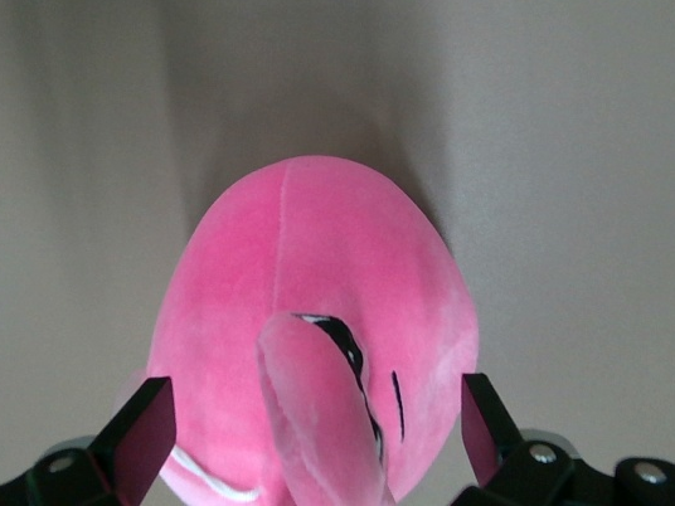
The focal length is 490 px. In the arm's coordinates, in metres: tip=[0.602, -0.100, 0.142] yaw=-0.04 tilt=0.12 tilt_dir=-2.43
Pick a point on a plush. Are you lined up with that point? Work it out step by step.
Plush: pixel (315, 339)
Spot straight below the gripper: (318, 383)
Gap right in the picture ≈ 0.001 m
Gap up in the picture ≈ 0.023 m
Picture right, in the arm's axes = (cos(yaw), sin(yaw)) = (cos(-0.04), sin(-0.04)) = (0.999, -0.040)
Picture up, in the arm's axes = (-sin(yaw), cos(yaw)) = (0.040, 0.999)
Move = gap right · picture right + gap up · picture up = 0.001 · (0.999, -0.040) + 0.023 · (0.040, 0.999) = (0.002, 0.023) m
Target = tip + move = (0.602, -0.100) + (0.002, 0.023) = (0.604, -0.077) m
Distance to move = √(0.002² + 0.023²) = 0.023 m
Lined up (within 0.02 m)? 0.023 ≥ 0.02, so no
